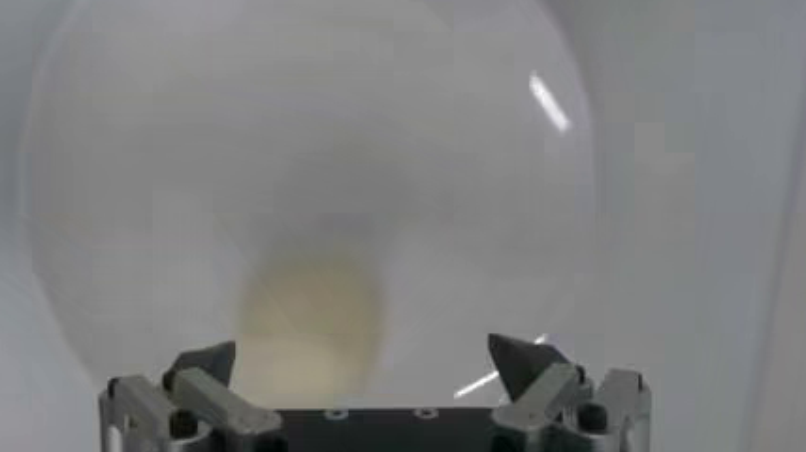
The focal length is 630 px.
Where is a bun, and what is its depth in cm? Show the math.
Location: (309, 322)
Edges: (238, 331), (383, 331)
Apparent span = 383 - 238 = 145 px
Actual span ~ 8.5 cm
Distance from the camera = focal length * actual span / apparent span = 630 * 8.5 / 145 = 36.9 cm
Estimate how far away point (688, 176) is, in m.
0.44
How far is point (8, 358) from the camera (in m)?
0.32
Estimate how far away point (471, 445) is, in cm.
15.2
